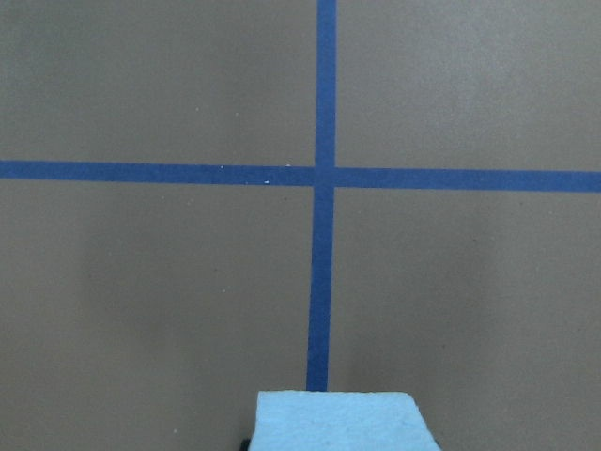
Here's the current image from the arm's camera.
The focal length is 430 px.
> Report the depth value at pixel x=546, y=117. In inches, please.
8.2in or so.
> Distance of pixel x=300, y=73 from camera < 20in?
yes
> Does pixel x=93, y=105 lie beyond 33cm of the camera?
no
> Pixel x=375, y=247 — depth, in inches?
8.2in, roughly.
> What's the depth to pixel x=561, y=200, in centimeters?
About 20.3cm.
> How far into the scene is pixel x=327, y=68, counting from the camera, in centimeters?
I'd say 22.0cm.
